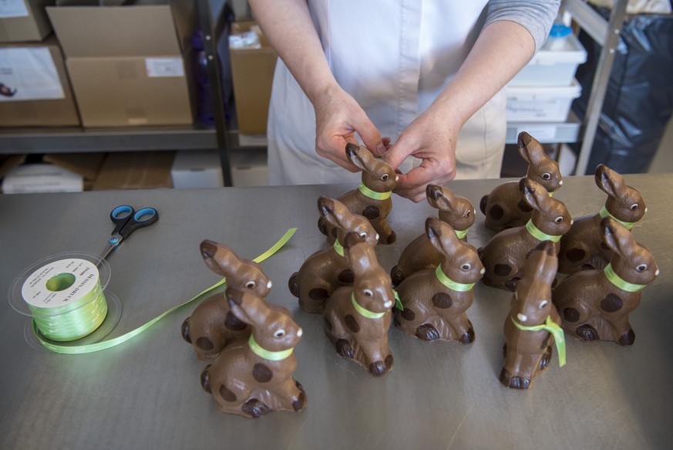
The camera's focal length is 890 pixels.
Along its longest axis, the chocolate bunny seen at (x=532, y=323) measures 157 mm.
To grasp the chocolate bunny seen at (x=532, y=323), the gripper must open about 56 mm.
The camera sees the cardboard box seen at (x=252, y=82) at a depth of 1779 mm.
